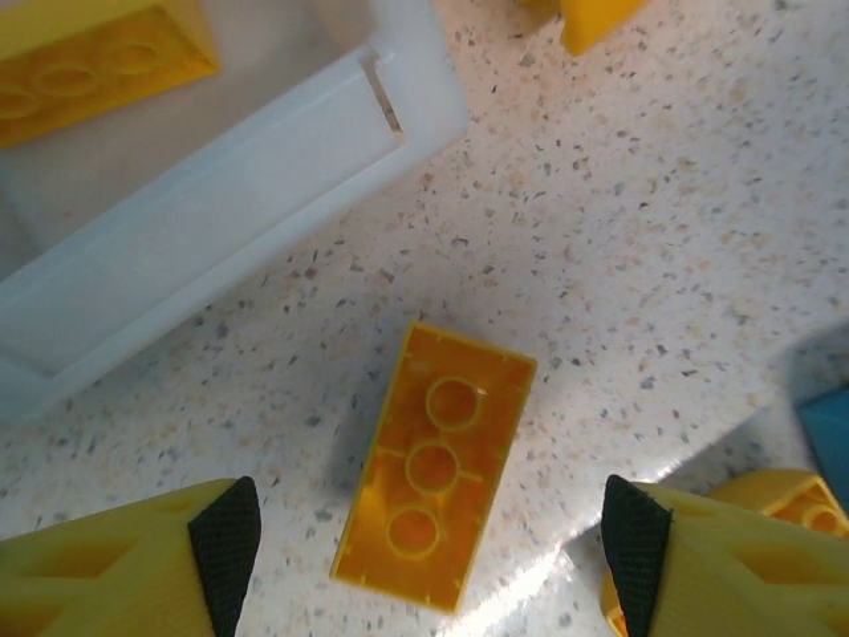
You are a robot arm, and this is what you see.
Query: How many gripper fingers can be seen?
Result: Two gripper fingers.
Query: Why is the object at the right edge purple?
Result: It isn't purple; it's blue.
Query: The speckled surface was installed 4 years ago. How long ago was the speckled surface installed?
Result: The speckled surface was installed 4 years ago.
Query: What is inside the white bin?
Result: A yellow toy brick is inside the white bin.
Query: to get to the smooth white bin @ column 200, row 252, which way does the gripper go and how far on each axis
I need it in centimeters.
Result: Left: 4.7cm, up: 3.7cm, forward: 3.1cm
